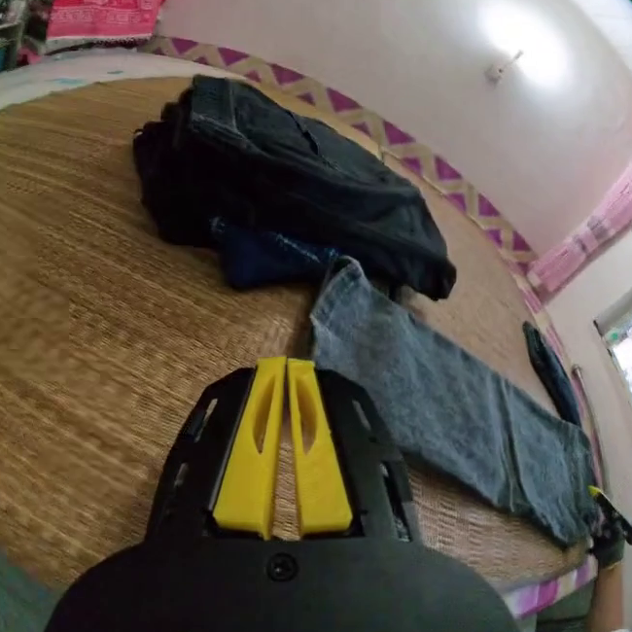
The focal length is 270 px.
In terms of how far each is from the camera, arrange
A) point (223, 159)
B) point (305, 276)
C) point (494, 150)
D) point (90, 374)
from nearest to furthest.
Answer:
point (90, 374) → point (223, 159) → point (305, 276) → point (494, 150)

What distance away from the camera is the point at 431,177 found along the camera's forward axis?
2.026 m

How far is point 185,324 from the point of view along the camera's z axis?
23.6cm

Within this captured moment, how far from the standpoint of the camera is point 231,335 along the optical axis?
0.254 meters

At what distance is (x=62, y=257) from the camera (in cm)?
20.7

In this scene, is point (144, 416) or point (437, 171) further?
point (437, 171)

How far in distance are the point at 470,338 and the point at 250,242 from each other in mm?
513

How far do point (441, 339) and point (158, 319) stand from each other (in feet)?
1.440

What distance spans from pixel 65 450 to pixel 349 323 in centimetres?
31.0

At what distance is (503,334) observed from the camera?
2.419 ft

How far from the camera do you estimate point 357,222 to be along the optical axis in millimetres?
345

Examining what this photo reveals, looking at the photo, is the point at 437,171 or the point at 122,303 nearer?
the point at 122,303

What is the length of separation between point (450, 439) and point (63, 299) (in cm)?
48.3

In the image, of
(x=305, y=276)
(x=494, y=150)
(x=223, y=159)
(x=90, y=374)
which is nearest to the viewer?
(x=90, y=374)

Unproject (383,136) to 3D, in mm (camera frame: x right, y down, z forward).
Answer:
(532, -1387, 1859)

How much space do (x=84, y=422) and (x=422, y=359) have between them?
418mm

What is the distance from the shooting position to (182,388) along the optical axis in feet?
0.648

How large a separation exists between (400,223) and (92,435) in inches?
17.73

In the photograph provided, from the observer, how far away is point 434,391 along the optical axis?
37.2cm

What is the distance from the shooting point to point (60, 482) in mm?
107

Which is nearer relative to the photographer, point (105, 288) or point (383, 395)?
point (105, 288)

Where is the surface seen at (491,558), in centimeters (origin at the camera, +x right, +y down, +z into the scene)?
(27.2, 33.7, 24.7)

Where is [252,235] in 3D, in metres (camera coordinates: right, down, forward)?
(-0.069, -0.090, 0.293)
